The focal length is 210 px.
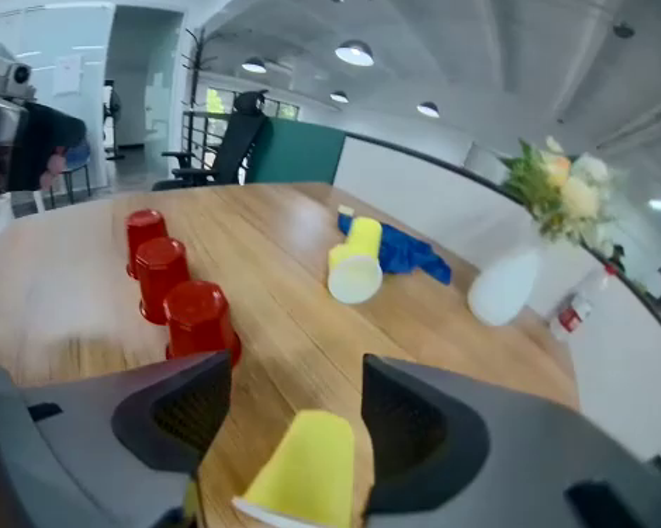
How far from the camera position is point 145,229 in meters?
0.186

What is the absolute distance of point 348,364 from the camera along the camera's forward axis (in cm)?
22.6

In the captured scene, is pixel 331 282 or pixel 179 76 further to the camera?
pixel 179 76

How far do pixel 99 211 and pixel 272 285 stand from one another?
0.411 m

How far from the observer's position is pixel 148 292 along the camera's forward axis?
0.526 ft

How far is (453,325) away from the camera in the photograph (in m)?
0.337

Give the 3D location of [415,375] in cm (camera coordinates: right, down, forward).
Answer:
(3.2, 4.1, 7.3)

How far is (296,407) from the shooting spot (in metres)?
0.171

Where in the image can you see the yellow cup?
[304,466]

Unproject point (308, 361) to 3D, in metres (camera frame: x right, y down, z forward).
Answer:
(-0.021, 0.104, 0.214)

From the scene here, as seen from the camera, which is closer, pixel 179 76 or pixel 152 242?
pixel 152 242

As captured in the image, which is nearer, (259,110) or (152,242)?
(152,242)

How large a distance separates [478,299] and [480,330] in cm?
5.7

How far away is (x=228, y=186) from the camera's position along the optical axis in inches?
21.28

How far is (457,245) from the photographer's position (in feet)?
1.965

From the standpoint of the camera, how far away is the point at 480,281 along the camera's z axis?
380mm

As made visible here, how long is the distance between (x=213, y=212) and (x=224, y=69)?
5310mm

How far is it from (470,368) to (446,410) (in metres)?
0.297
